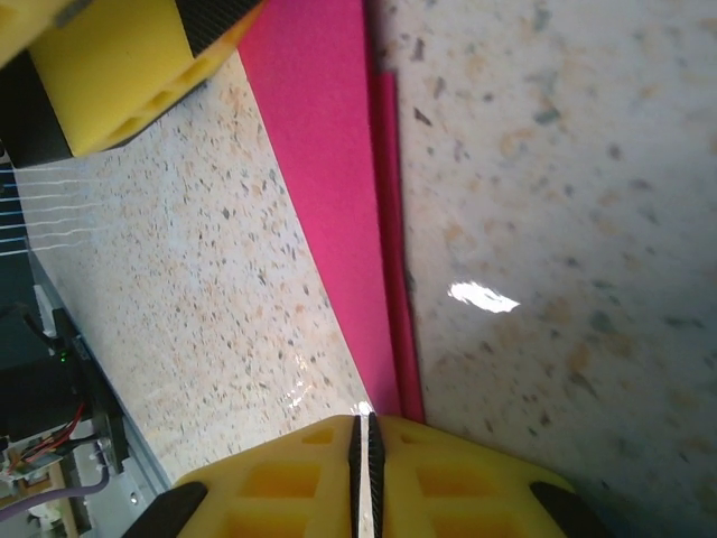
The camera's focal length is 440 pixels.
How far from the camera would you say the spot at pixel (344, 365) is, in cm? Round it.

10cm.

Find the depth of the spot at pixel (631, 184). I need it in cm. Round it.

5cm.

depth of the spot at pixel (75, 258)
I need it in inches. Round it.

14in.

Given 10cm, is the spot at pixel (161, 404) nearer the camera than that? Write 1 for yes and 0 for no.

0

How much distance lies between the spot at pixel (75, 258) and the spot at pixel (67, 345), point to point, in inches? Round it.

5in.

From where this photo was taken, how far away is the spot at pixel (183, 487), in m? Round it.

0.06m.

